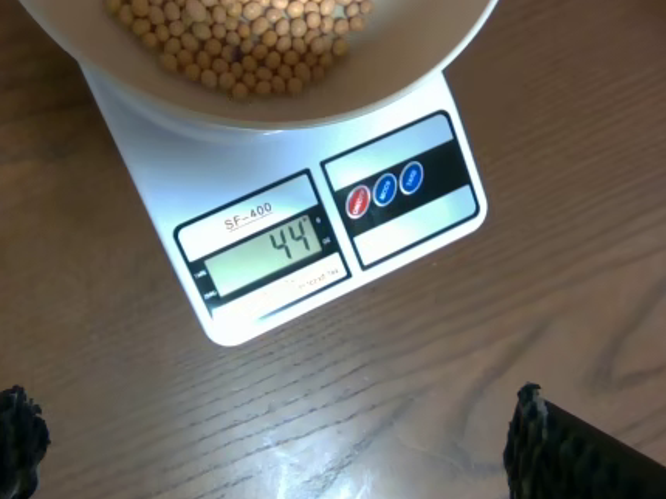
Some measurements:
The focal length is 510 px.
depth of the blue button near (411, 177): 24.0 cm
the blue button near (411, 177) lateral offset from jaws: right by 6.3 cm
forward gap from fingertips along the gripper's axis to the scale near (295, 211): 14.5 cm
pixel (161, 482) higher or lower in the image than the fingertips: lower
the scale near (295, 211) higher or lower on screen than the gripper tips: higher
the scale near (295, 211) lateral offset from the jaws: right by 0.8 cm
